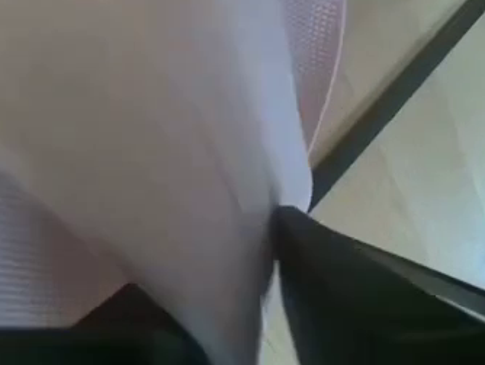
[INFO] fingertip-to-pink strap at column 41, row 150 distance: 5.2 cm
